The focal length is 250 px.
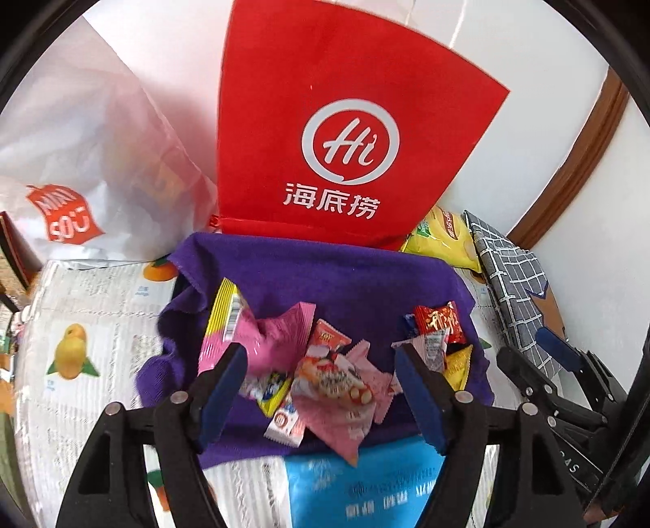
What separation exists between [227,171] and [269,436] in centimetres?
22.9

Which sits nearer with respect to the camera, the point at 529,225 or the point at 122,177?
the point at 122,177

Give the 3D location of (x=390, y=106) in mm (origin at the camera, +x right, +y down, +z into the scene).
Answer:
(54, -137, 154)

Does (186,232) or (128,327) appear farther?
(186,232)

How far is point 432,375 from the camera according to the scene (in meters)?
0.09

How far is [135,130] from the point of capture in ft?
0.44

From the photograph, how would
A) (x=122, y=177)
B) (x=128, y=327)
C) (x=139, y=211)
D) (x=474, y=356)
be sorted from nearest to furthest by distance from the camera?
(x=122, y=177), (x=139, y=211), (x=128, y=327), (x=474, y=356)

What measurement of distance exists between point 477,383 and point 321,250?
0.781 feet

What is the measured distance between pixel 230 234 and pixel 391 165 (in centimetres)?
17.5

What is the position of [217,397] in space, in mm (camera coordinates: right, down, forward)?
(-38, 42, 79)

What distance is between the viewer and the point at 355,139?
0.18 meters

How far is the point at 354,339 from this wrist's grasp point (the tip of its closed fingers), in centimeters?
13.3

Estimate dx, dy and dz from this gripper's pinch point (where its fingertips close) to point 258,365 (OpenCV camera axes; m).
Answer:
(-0.042, 0.021, 0.028)

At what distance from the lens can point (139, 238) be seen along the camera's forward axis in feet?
0.65

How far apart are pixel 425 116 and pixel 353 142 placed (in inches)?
2.64

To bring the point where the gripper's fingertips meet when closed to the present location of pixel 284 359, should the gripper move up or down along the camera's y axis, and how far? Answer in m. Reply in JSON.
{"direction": "down", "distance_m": 0.022}

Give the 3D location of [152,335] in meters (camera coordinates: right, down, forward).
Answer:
(-0.165, 0.052, 0.201)

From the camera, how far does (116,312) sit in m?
0.20

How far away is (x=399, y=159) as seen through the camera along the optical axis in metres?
0.20

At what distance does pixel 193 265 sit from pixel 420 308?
0.791ft

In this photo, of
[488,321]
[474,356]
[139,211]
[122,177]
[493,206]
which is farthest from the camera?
[493,206]

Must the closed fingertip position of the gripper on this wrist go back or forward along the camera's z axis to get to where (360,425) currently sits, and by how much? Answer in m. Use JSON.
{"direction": "forward", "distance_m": 0.025}

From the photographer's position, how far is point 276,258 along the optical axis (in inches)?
10.69

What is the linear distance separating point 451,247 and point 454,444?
346mm

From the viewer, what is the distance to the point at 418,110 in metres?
0.15

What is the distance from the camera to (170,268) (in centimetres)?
24.6

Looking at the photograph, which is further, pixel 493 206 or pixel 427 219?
pixel 493 206
